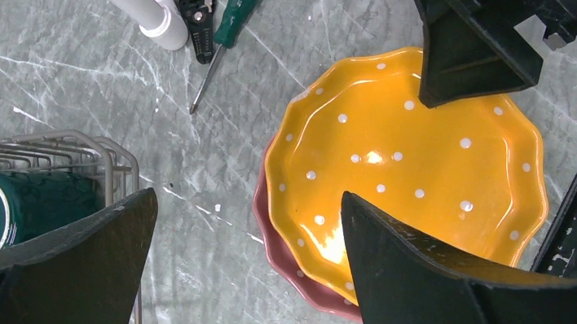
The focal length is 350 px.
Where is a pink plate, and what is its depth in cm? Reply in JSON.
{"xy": [319, 295], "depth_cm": 28.8}
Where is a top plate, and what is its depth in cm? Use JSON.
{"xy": [442, 163], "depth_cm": 27.0}
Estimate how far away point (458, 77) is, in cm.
21.7
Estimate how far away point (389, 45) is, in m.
0.314
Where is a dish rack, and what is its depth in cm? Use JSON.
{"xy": [58, 151], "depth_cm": 39.6}
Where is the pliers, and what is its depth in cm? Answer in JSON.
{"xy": [197, 1], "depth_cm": 36.1}
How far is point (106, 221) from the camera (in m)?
0.103
